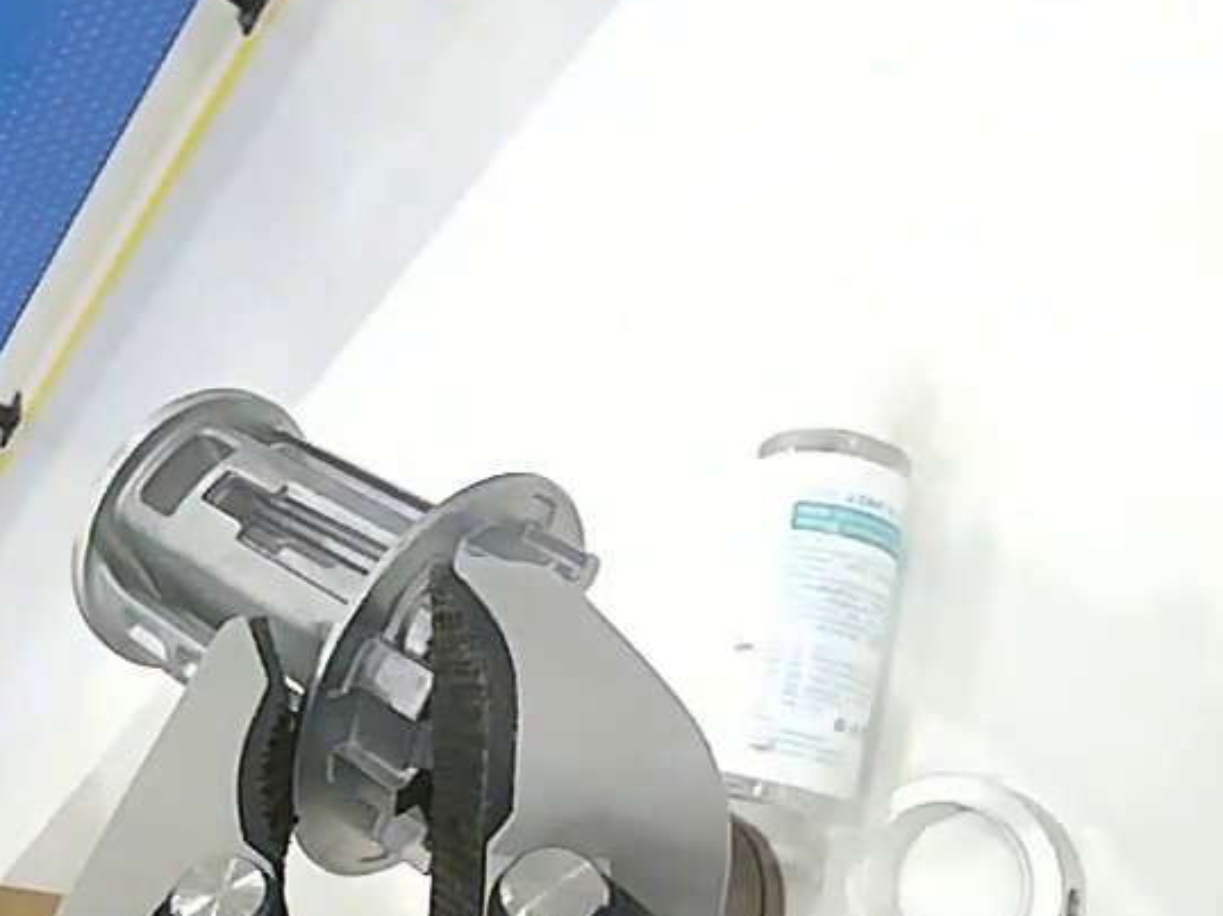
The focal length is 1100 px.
1. What is the true length of the small labelled bottle, not its size in pixels?
1) 1.8 in 2) 3.6 in 3) 0.9 in 4) 0.5 in
2
2. How far is the silver metal spool at (212, 530) located from the small labelled bottle at (828, 614)?
1) 11.2 in 2) 20.1 in 3) 6.2 in
3
3. The small labelled bottle: how wide?
1) 0.6 in 2) 1.3 in
2
4. checking depth order, the small labelled bottle or the silver metal spool nearer the camera?
1) the silver metal spool 2) the small labelled bottle
1
